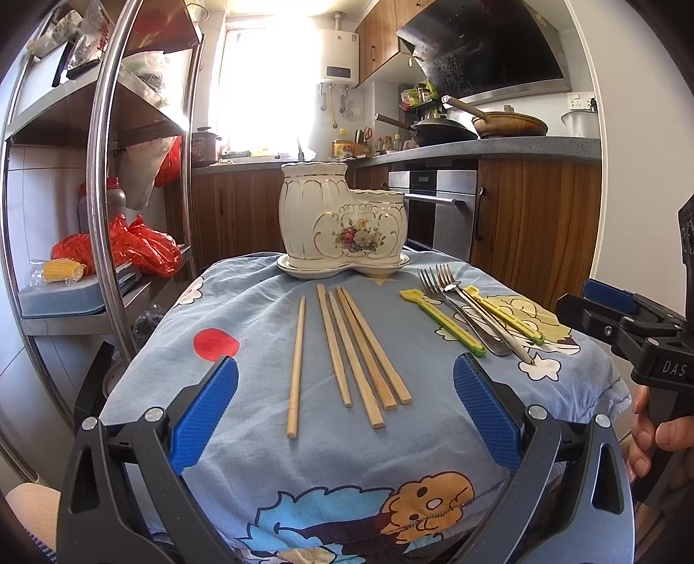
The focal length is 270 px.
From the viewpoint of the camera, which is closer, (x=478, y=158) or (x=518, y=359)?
(x=518, y=359)

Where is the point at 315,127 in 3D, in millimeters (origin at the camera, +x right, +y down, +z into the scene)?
(-233, -1277, 1901)

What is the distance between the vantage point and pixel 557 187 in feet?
1.353

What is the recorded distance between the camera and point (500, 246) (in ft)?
2.027

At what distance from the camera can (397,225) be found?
0.335 meters

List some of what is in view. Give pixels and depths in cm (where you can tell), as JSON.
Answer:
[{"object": "oven", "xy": [438, 208]}, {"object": "steel shelf rack", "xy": [103, 173]}, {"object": "blue cartoon cloth", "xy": [260, 434], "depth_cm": 12.2}, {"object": "cream ceramic utensil holder", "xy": [342, 219], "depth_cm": 31.6}]

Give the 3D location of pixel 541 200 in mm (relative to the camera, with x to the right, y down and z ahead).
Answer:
(450, -192, 465)

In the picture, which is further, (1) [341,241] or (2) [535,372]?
(1) [341,241]

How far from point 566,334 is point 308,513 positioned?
28.3 cm

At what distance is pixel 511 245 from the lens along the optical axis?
579 mm

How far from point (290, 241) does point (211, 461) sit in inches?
10.54

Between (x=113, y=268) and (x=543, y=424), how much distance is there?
19.67 inches

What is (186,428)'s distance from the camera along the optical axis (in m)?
0.064

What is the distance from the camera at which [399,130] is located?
1.740 metres

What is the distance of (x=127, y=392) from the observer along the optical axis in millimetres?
125

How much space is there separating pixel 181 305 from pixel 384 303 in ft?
0.748

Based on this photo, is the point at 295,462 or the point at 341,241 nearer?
the point at 295,462

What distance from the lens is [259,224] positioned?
5.043ft
